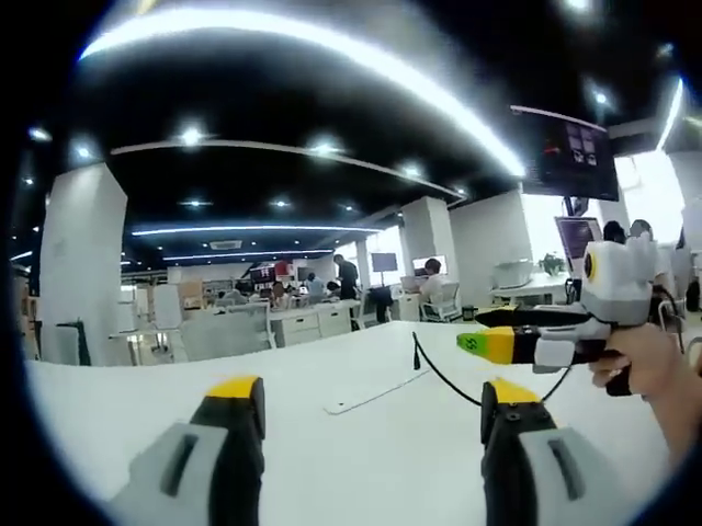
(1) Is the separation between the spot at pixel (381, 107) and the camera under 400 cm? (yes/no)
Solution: yes
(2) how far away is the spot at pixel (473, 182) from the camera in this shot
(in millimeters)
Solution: 4245 mm from the camera.
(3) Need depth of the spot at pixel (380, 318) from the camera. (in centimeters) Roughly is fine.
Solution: 264 cm.
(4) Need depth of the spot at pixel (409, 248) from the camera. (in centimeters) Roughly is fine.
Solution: Looks like 492 cm.
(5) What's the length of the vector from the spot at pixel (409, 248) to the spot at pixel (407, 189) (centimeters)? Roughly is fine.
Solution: Around 126 cm.
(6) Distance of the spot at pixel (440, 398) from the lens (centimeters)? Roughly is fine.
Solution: Roughly 38 cm.
